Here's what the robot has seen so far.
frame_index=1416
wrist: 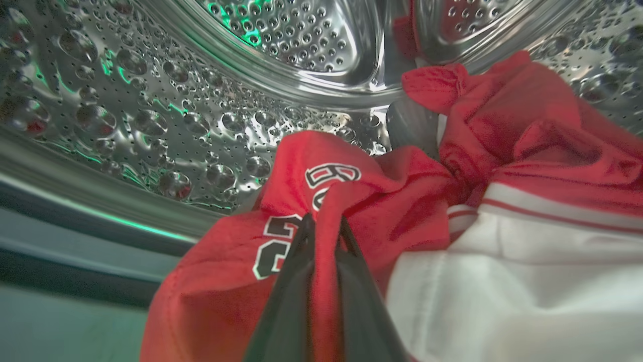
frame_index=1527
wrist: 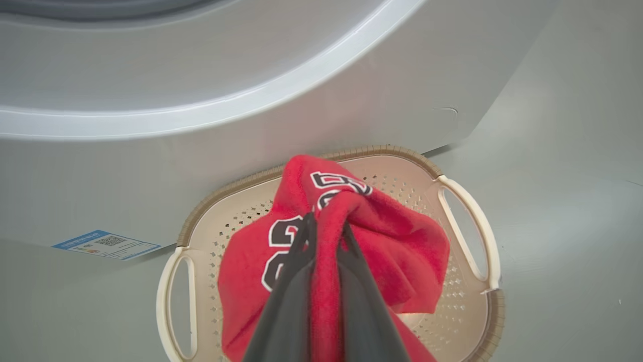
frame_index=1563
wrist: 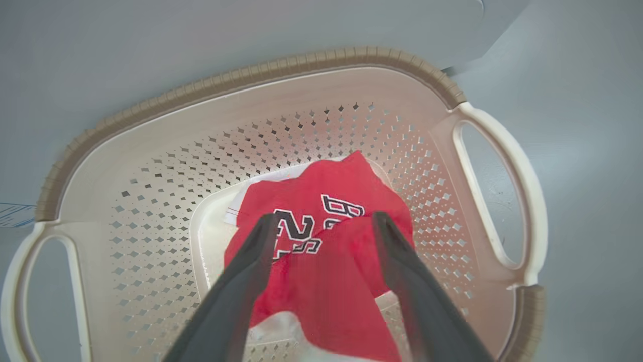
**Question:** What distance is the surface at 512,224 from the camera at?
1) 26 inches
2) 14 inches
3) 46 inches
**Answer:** 2

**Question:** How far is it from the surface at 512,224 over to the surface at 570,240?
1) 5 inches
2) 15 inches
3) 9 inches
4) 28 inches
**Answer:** 1

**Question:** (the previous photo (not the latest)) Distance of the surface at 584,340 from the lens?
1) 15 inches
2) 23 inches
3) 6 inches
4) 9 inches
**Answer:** 1

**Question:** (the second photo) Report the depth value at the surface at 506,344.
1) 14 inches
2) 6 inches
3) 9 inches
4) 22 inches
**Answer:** 1

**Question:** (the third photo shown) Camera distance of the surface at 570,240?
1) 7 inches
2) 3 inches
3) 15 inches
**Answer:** 3

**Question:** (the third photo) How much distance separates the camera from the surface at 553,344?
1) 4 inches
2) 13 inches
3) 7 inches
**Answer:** 2

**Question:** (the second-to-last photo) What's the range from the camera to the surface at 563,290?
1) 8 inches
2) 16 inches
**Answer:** 2

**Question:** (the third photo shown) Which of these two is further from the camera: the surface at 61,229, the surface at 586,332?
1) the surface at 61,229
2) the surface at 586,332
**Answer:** 2

